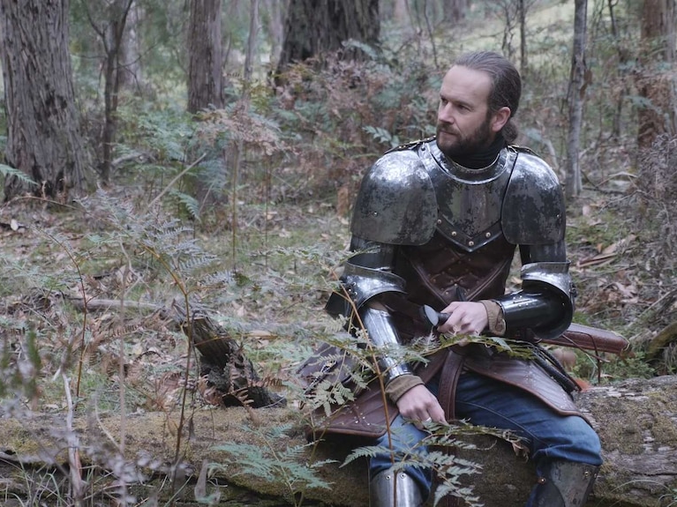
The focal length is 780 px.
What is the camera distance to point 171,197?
260 inches

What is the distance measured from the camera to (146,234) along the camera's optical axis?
2.30 meters

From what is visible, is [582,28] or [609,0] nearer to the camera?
[582,28]

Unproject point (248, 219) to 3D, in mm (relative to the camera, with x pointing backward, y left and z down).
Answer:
(-6982, 805, -308)

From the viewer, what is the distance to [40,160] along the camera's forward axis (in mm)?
7009

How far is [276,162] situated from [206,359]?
15.1 ft

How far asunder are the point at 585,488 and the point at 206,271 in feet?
10.7

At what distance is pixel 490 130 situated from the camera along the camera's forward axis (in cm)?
305

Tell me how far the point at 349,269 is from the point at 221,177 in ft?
12.7

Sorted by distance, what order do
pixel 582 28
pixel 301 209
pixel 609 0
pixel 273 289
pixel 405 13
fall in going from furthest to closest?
1. pixel 405 13
2. pixel 609 0
3. pixel 301 209
4. pixel 582 28
5. pixel 273 289

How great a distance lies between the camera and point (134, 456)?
281 centimetres

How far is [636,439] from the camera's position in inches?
118

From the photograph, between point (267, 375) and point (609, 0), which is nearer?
point (267, 375)

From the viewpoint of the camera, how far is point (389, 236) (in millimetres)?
2967

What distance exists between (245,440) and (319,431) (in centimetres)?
34

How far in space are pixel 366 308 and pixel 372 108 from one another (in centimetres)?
535

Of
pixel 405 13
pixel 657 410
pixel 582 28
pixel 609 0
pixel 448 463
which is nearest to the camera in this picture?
pixel 448 463

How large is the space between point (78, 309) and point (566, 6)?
18.9m

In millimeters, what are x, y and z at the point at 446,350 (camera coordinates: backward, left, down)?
(-2963, -408, 368)

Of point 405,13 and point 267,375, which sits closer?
point 267,375

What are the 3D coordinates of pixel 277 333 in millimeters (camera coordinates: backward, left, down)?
(-2424, 189, 249)

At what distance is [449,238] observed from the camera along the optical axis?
9.96ft

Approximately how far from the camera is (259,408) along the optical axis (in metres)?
3.28
